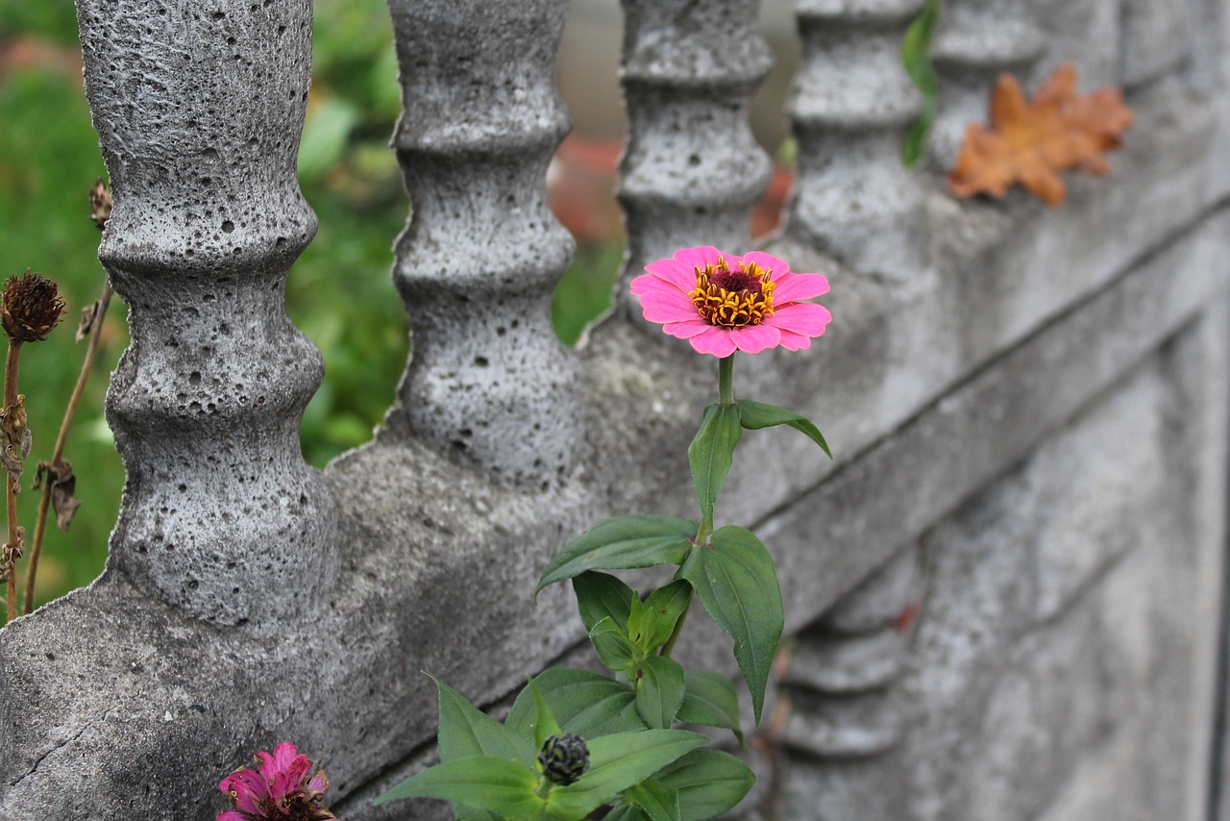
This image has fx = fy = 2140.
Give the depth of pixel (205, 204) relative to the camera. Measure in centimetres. 64.1
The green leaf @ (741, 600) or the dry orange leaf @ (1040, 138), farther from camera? dry orange leaf
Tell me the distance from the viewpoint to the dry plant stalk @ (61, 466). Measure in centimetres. 71.9
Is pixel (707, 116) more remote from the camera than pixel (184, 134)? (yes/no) yes
